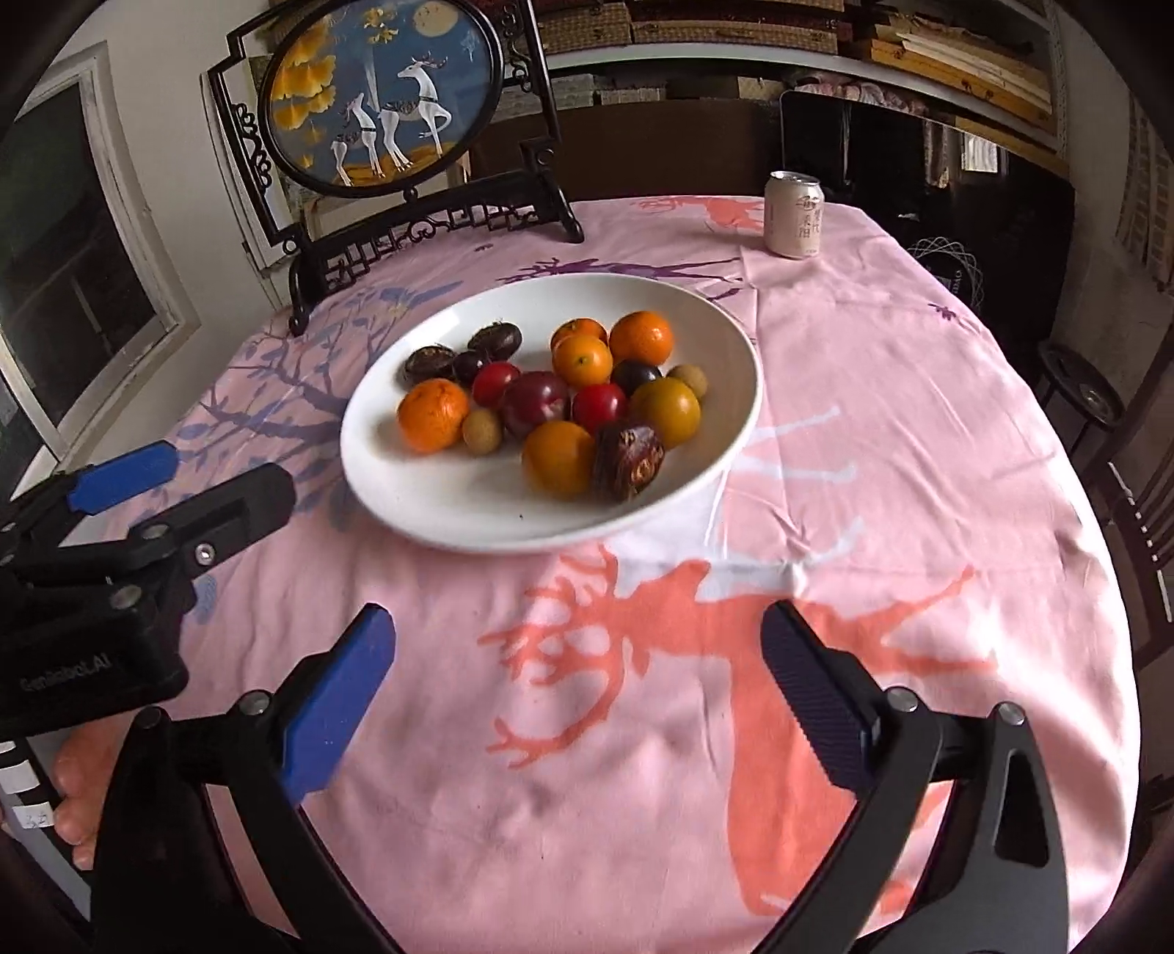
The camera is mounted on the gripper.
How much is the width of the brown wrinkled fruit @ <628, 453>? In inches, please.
Just about 1.2 in.
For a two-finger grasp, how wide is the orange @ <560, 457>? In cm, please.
Close to 3.4 cm.
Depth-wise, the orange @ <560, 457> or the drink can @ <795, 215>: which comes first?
That would be the orange.
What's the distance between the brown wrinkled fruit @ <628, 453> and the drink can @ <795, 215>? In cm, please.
Around 36.2 cm, point to point.
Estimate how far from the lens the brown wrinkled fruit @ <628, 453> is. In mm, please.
I'd estimate 199 mm.
